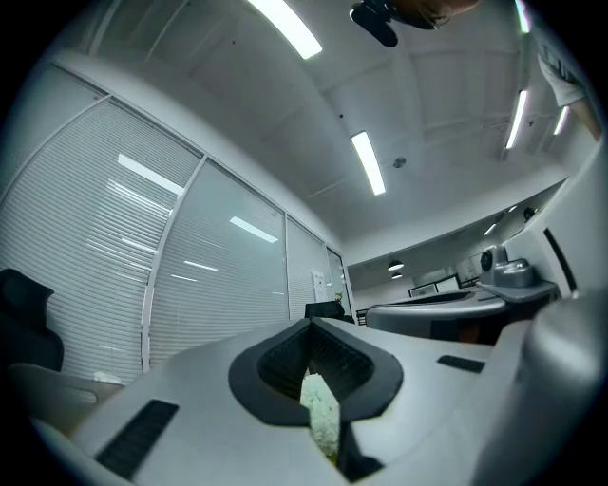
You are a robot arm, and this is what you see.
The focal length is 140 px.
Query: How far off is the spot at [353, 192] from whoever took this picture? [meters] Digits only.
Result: 3.152
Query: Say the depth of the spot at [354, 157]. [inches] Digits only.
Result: 94.8
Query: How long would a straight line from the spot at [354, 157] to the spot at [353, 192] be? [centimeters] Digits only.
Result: 89.0
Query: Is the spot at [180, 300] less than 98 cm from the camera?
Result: yes
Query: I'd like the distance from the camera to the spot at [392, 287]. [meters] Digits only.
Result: 5.991
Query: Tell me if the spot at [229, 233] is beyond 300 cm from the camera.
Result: no
